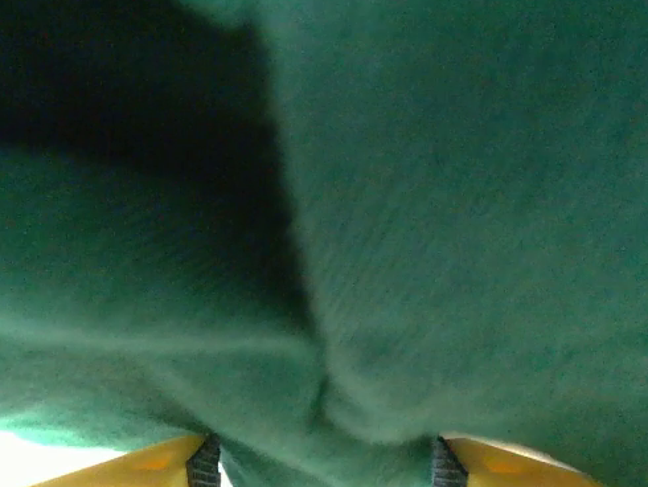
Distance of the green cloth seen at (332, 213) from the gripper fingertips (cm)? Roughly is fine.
The gap is 5 centimetres.
